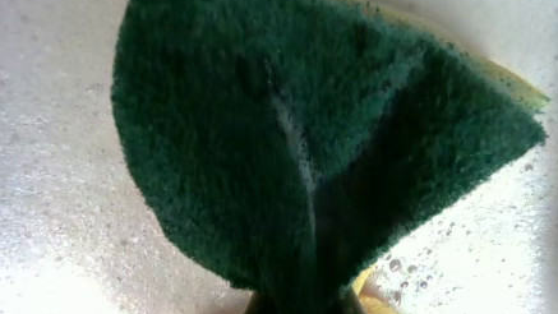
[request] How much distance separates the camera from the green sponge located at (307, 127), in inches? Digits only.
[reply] 3.0
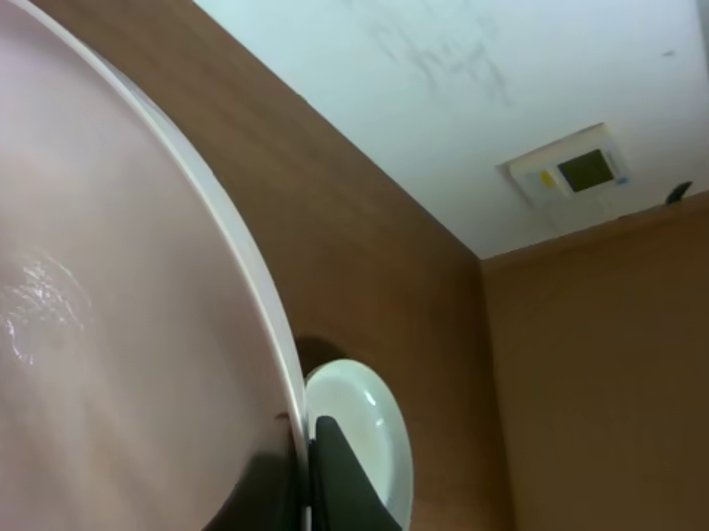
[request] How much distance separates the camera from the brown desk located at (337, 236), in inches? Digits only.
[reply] 21.6
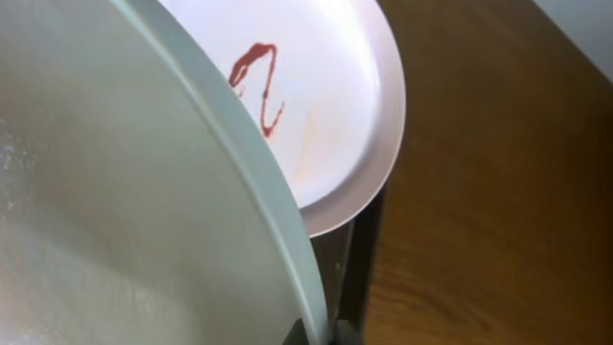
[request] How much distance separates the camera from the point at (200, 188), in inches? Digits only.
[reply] 4.3
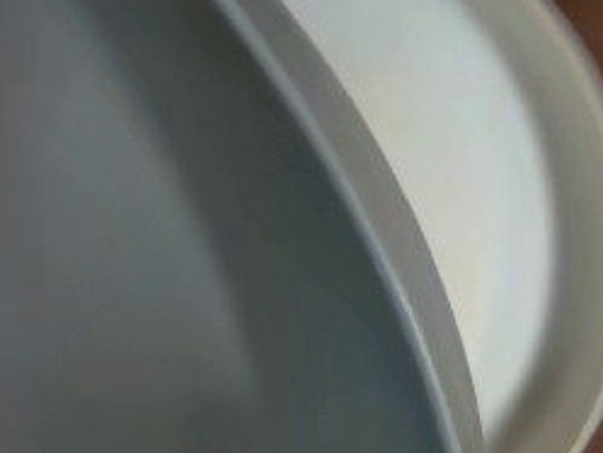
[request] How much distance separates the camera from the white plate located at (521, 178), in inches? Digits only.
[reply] 7.6
